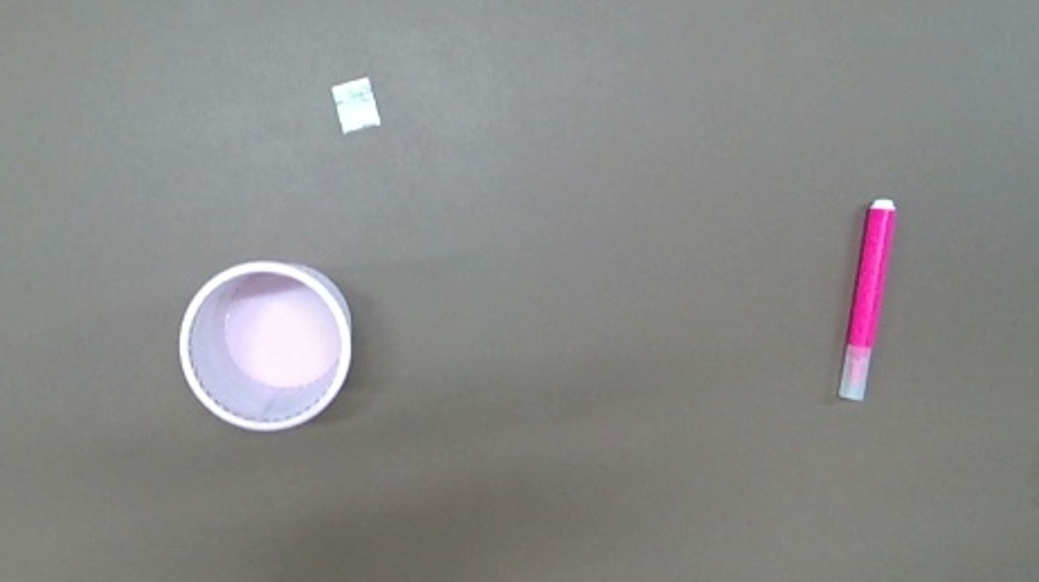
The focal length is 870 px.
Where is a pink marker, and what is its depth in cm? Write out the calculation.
Pixel: (880, 223)
Edges: (852, 398), (883, 200)
Apparent size = sqrt((883 - 852)^2 + (398 - 200)^2) = 200 px
Real size: about 13.0 cm
Depth = focal length * real size / apparent size = 870 * 13.0 / 200 = 56.5 cm
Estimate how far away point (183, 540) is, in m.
0.57
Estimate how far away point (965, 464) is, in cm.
58.6
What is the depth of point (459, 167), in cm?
54.7
